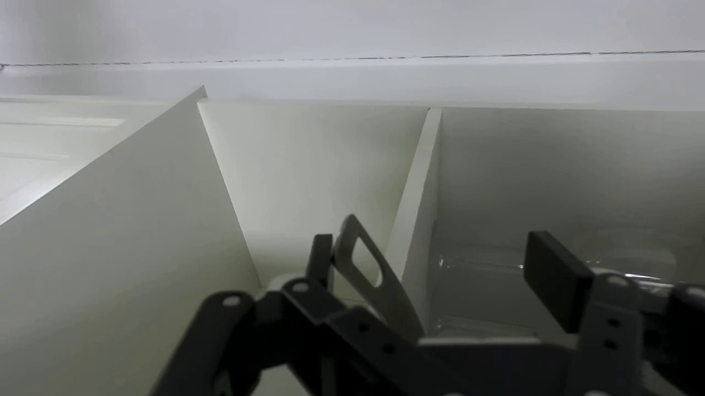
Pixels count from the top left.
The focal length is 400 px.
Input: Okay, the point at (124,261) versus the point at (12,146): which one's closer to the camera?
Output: The point at (124,261)
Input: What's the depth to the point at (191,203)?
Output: Roughly 42 centimetres
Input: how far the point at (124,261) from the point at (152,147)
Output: Roughly 10 centimetres
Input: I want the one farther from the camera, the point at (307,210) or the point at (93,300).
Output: The point at (307,210)
